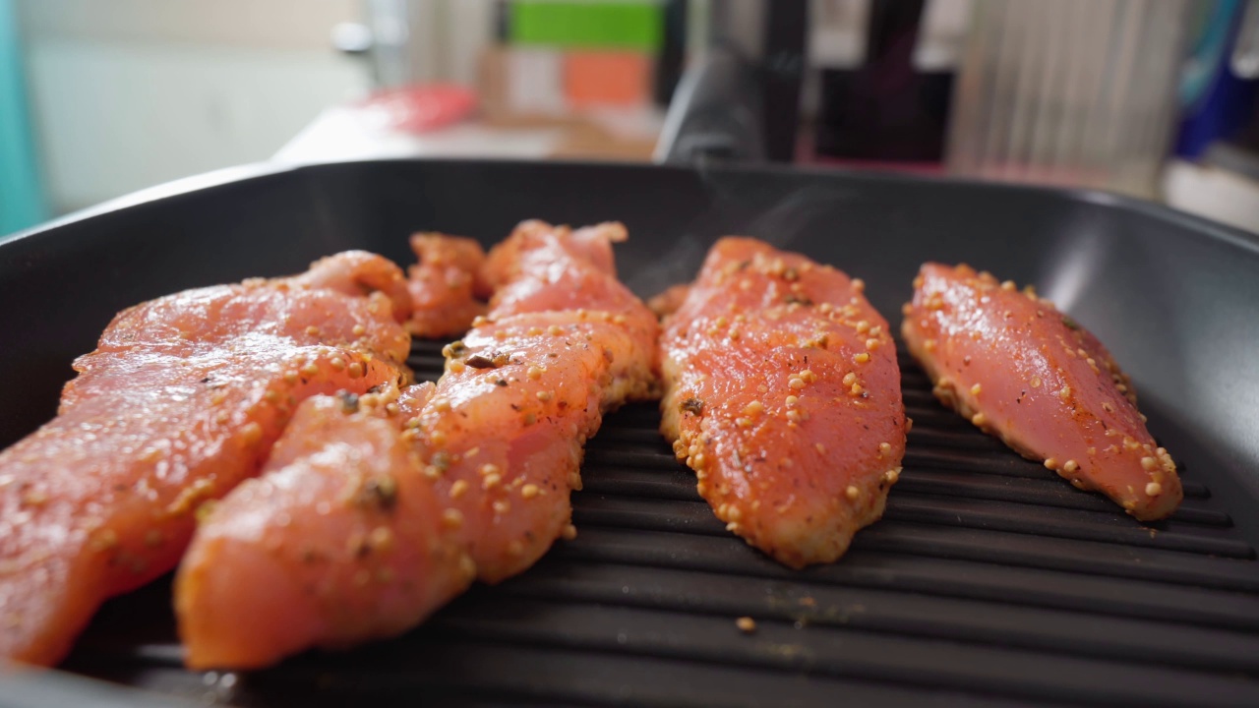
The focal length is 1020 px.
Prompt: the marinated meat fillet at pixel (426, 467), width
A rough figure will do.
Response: 4 centimeters or so.

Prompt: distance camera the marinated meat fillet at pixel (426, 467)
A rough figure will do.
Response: Around 18 centimeters.

